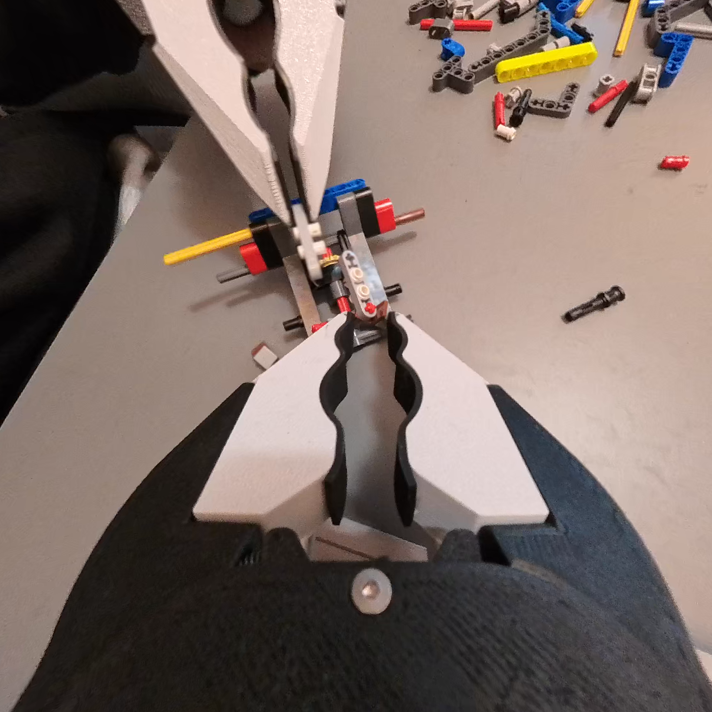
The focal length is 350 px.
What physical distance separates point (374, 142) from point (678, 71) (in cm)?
16.3

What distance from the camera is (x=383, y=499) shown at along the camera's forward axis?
14.3 cm

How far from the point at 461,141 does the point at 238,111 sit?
135 millimetres

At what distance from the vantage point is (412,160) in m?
0.198

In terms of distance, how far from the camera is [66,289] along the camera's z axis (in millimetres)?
230

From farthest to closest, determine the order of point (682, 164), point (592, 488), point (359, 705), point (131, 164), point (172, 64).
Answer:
point (131, 164)
point (682, 164)
point (172, 64)
point (592, 488)
point (359, 705)

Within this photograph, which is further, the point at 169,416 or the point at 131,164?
the point at 131,164

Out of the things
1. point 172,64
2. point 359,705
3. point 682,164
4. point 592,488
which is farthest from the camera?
point 682,164

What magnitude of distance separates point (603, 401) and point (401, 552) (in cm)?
10.1

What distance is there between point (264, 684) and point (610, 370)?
0.156 metres

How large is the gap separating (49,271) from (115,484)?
14.4cm

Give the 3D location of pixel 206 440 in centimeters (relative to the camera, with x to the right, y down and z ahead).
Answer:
(-3.3, 1.9, 7.9)

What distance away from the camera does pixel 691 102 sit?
0.570 feet

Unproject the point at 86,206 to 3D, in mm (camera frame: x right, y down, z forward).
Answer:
(-182, -102, 243)

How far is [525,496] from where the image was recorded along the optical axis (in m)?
0.066

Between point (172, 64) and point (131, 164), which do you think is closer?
point (172, 64)

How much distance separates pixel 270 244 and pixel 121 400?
4.35 inches

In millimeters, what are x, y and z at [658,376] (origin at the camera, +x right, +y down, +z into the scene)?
(123, 8, 137)

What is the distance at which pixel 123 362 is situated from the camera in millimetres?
190

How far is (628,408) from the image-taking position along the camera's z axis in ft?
0.445

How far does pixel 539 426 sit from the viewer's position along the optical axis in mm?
80

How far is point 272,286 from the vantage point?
18.8 centimetres

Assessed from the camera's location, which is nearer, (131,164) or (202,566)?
(202,566)
